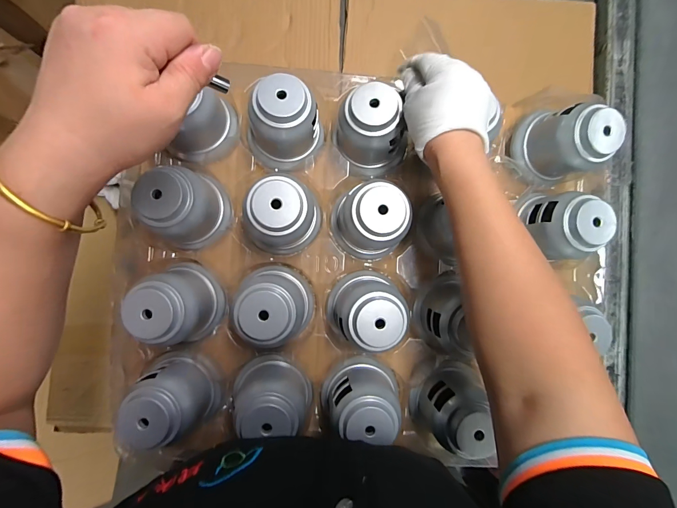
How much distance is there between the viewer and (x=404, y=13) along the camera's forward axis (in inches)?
20.15

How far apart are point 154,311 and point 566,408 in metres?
0.335

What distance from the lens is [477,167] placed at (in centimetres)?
26.3

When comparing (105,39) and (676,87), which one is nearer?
(105,39)

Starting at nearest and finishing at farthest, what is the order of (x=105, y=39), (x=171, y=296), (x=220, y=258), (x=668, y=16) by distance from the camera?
(x=105, y=39), (x=171, y=296), (x=220, y=258), (x=668, y=16)

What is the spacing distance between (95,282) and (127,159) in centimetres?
38.5

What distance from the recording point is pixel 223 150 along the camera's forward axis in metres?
0.390

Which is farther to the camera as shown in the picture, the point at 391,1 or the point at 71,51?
the point at 391,1

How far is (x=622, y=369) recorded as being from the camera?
51.1 centimetres

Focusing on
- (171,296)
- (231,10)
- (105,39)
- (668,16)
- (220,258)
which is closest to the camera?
(105,39)

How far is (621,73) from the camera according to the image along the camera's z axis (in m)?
0.520

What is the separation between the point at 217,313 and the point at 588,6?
757 millimetres

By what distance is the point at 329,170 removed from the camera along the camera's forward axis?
404 mm

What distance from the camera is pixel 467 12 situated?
516mm

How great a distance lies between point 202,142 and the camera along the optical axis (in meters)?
0.381

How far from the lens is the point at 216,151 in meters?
0.389

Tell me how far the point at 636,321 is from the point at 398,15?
2.039ft

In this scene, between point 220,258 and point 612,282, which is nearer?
point 220,258

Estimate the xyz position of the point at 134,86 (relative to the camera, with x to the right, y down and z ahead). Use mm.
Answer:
(-104, -86, 164)

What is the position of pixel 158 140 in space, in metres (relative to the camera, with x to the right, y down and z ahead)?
(-0.101, -0.064, 0.180)

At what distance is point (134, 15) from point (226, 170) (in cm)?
23.4

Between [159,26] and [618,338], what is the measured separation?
0.691 meters

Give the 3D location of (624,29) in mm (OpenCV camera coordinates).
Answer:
(467, -367, 525)
